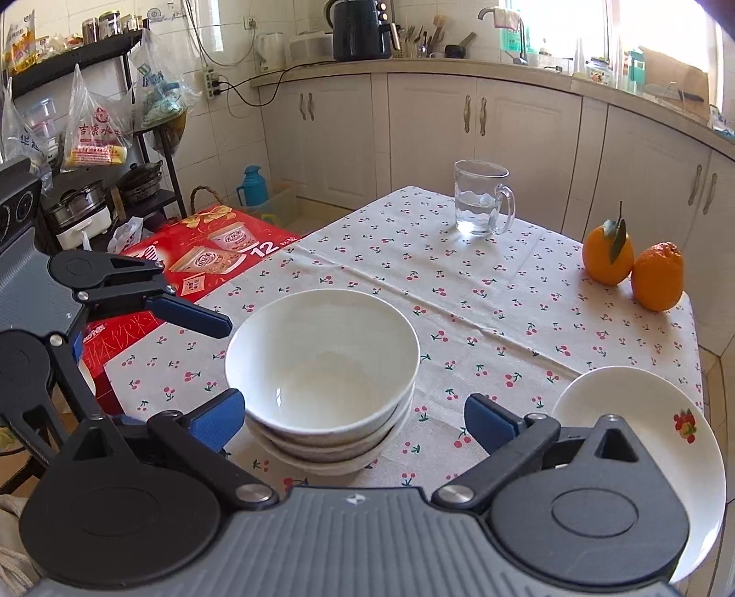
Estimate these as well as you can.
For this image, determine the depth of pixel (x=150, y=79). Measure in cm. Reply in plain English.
82 cm or so.
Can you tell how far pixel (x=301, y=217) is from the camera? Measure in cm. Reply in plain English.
Roughly 186 cm from the viewpoint.
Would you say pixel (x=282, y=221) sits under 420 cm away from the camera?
yes
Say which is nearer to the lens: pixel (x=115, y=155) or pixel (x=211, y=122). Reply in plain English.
Pixel (x=115, y=155) is nearer the lens.
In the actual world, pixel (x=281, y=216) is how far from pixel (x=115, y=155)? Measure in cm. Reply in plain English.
I get 97 cm.
